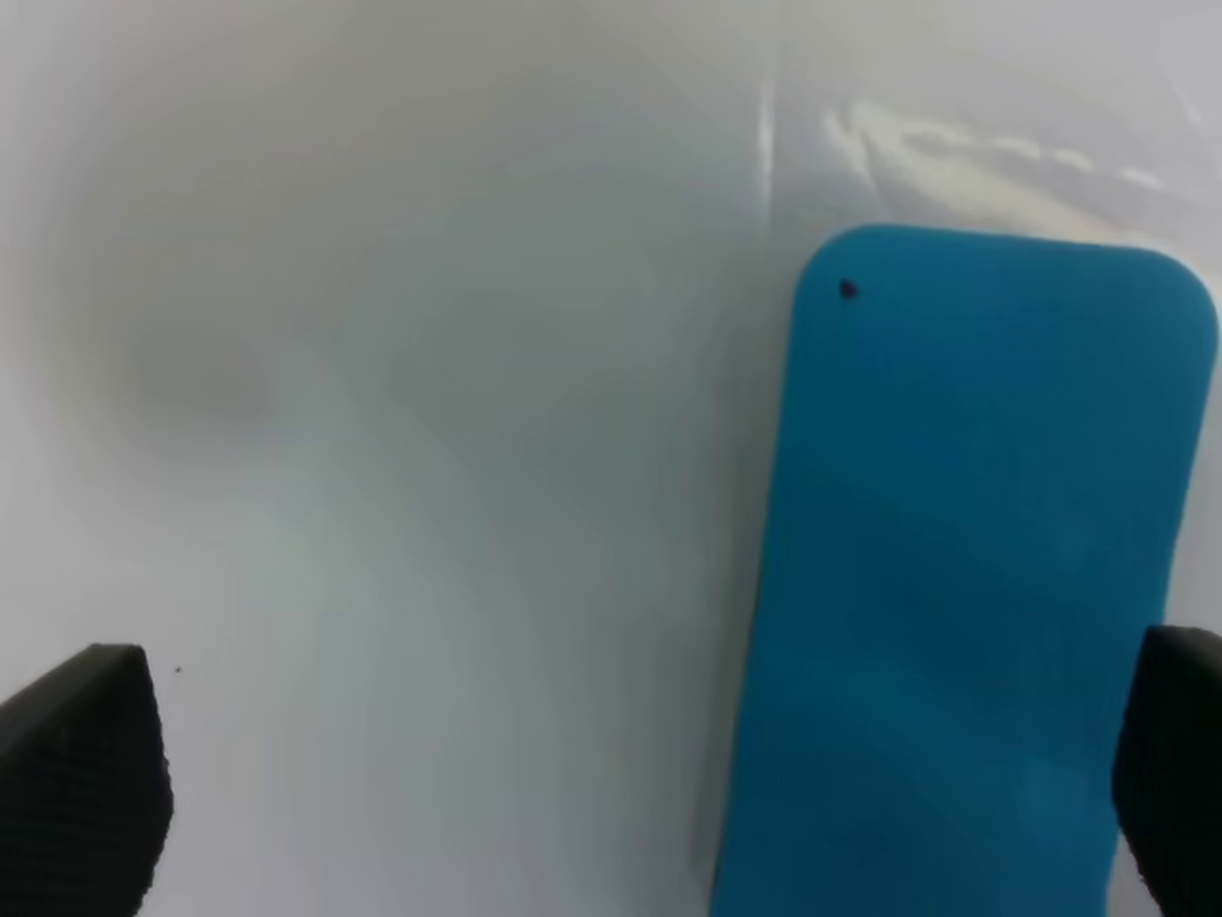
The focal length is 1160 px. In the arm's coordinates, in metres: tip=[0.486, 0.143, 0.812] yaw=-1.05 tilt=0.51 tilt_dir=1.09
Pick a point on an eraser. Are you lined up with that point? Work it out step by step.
Eraser: pixel (976, 574)
Where the gripper would land: (707, 685)
Gap right in the picture ≈ 0.034 m
Gap up in the picture ≈ 0.017 m
Picture right, in the arm's axes = (cos(yaw), sin(yaw)) = (cos(-1.05), sin(-1.05)) = (0.498, -0.867)
Picture up, in the arm's axes = (-sin(yaw), cos(yaw)) = (0.867, 0.498)
Move = gap right × picture right + gap up × picture up = 0.034 × (0.498, -0.867) + 0.017 × (0.867, 0.498) = (0.032, -0.021) m
Goal = tip + move = (0.486, 0.143) + (0.032, -0.021) = (0.518, 0.122) m
Length of the move = √(0.032² + (-0.021)²) = 0.038 m
Lined up (within 0.02 m)? 0.038 ≥ 0.02, so no
